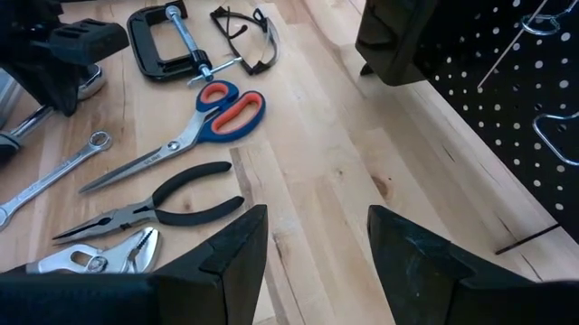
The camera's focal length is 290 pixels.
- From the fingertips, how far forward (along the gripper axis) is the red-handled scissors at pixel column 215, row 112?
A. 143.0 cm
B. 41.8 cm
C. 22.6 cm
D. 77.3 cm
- C.
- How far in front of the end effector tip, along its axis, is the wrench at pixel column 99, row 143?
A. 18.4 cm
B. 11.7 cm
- A.
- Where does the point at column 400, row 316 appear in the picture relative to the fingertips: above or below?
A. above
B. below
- B.
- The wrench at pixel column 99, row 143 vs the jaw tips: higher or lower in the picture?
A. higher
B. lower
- A.
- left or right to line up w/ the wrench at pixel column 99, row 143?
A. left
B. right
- A.
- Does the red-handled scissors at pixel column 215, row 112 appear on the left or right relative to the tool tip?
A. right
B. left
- B.
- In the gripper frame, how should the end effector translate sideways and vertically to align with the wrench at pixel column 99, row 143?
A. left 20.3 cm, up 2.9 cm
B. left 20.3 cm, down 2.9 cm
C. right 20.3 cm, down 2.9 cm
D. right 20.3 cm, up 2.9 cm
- B.
